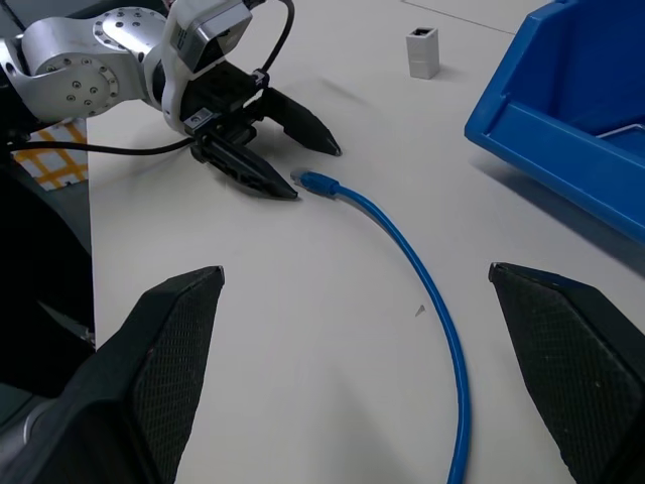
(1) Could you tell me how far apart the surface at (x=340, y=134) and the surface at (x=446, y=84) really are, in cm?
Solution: Roughly 9.8 cm.
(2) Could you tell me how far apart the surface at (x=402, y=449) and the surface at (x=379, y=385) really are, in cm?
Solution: Roughly 2.8 cm.
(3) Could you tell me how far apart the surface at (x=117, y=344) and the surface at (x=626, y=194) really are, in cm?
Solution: Roughly 18.9 cm.
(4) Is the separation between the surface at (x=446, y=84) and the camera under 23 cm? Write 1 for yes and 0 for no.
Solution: 0
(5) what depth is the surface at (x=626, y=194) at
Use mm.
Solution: Close to 160 mm.
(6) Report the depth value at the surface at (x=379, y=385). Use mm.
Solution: Close to 181 mm.
